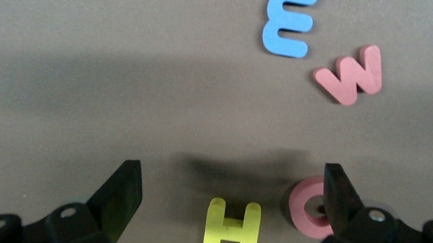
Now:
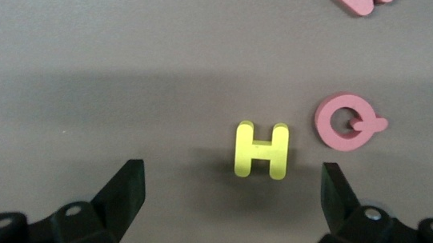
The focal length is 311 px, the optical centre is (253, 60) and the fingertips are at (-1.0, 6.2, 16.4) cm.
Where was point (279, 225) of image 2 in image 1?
out of view
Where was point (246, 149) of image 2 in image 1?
[215, 230]
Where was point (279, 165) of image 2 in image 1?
out of view
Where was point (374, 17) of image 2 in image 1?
[357, 106]
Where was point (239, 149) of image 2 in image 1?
[208, 229]
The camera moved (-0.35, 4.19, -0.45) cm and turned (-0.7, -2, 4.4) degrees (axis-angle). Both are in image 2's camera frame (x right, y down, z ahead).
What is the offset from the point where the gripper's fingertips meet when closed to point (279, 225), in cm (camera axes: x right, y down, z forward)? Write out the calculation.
In image 1: out of view, so can't triangulate
Depth by eye ≈ 18.8 cm
Right of the camera = (x - centre x) * depth / focal length = (279 - 253) * 18.8 / 311 = 1.6 cm
Down from the camera = (y - centre y) * depth / focal length = (225 - 60) * 18.8 / 311 = 10.0 cm
Offset = (right, down, depth) - fingertips = (1.6, 10.0, 18.8) - (-1.0, 6.2, 16.4) = (2.6, 3.8, 2.4) cm
Between the fingers? no
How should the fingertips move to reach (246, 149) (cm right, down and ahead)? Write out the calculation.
In image 1: (215, 230)
Lens distortion: small
Without the rotation = (215, 230) rotated by (0.7, 2, -4.4) degrees = (239, 227)
Disparity in y = 227 - 149 = 78 px
Pixels from centre = 227 - 60 = 167 px
Depth = (focal length * move down - pixels from centre * move ahead) / disparity = (311 * 4.19 - 167 * (-0.45)) / 78 = (1303.09 - (-75.15)) / 78 = 1378.24 / 78 = 17.7 cm
Right of the camera = (x - centre x) * depth / focal length = (246 - 253) * 17.7 / 311 = -0.4 cm
Down from the camera = (y - centre y) * depth / focal length = (149 - 60) * 17.7 / 311 = 5.1 cm
Offset = (right, down, depth) - fingertips = (-0.4, 5.1, 17.7) - (-1.0, 6.2, 16.4) = (0.6, -1.1, 1.3) cm
Between the fingers? maybe
